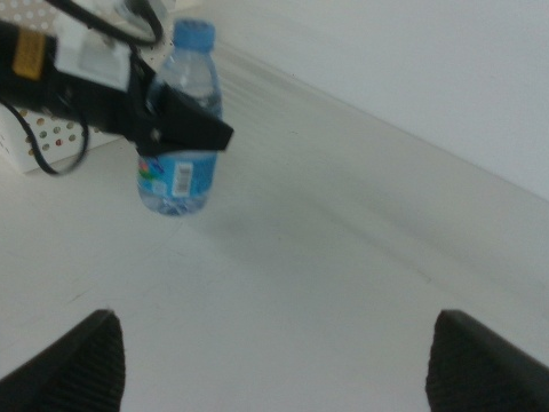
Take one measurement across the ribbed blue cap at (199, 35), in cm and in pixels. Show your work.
True size ≈ 2.8 cm
Edge pixels: (174, 31), (214, 38)
Size in pixels = sqrt((214 - 174)^2 + (38 - 31)^2) = 41 px
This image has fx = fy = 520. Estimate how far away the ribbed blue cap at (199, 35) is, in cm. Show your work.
Depth = focal length * true size / size in pixels = 520 * 2.8 / 41 = 35.5 cm
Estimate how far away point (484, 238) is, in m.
0.54
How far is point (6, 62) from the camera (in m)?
0.32
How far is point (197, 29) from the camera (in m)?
0.37
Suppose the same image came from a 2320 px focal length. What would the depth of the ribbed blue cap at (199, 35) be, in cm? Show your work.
Depth = focal length * true size / size in pixels = 2320 * 2.8 / 41 = 158.4 cm
